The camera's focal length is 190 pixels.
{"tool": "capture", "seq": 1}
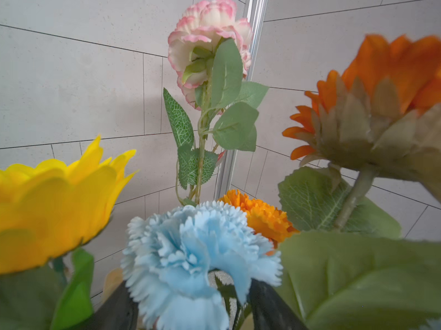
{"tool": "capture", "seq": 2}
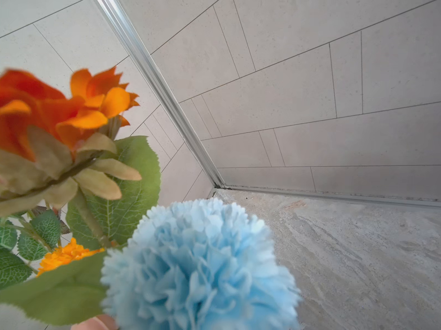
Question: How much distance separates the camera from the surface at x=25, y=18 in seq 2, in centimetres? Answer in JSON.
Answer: {"estimate_cm": 29.3}

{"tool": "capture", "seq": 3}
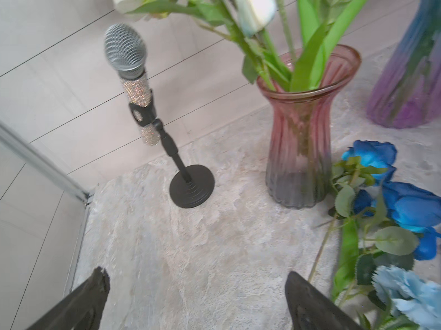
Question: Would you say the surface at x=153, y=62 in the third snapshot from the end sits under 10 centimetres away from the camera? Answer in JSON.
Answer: {"estimate": false}

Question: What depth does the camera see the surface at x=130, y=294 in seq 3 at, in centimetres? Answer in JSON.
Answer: {"estimate_cm": 31.6}

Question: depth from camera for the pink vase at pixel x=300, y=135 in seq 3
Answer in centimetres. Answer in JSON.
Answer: {"estimate_cm": 25.5}

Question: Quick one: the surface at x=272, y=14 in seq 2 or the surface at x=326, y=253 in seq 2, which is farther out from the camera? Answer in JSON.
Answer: {"estimate": "surface at x=326, y=253 in seq 2"}

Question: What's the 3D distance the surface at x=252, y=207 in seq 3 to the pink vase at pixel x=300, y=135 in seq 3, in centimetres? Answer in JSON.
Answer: {"estimate_cm": 16.7}

